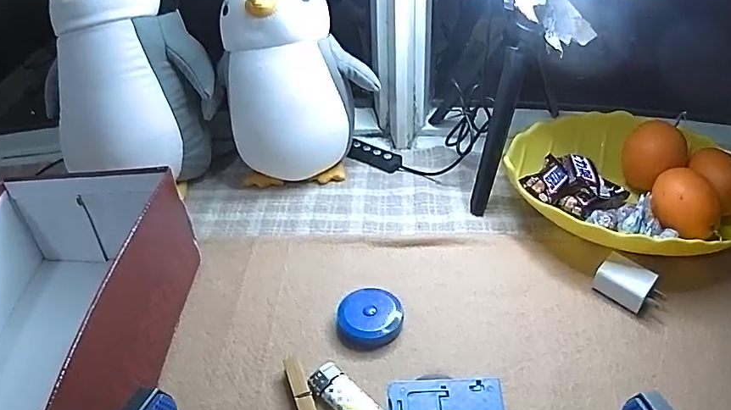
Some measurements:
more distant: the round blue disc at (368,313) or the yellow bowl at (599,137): the yellow bowl
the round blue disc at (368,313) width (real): 5.0 centimetres
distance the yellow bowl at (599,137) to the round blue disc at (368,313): 33.5 centimetres
